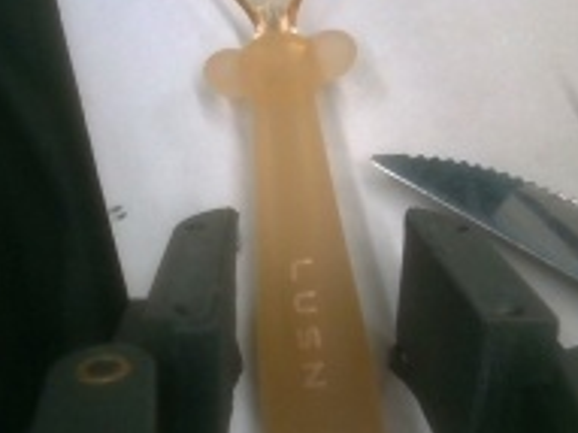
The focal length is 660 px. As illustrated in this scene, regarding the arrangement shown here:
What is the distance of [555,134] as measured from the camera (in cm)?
12.3

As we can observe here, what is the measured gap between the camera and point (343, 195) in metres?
0.12

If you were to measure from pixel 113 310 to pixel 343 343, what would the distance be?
0.04 metres

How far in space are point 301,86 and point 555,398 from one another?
72mm

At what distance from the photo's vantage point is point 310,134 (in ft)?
0.38

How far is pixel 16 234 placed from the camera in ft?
0.40

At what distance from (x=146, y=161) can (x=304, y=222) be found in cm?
3.7

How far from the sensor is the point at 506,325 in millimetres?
69

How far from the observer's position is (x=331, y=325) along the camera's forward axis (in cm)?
10.3

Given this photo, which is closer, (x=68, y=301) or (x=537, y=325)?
(x=537, y=325)

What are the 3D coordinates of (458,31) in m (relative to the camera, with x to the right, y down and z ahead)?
(0.033, -0.036, 0.129)

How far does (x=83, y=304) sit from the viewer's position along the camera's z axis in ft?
0.39

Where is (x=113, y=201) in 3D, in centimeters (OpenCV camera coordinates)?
(-3.3, -0.3, 12.1)

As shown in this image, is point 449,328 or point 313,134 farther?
point 313,134

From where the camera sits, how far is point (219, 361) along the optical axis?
0.07 m

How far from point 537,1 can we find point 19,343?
11.9 centimetres

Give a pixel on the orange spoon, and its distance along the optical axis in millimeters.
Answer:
[292, 216], 105 millimeters

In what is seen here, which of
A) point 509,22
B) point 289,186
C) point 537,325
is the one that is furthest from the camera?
point 509,22
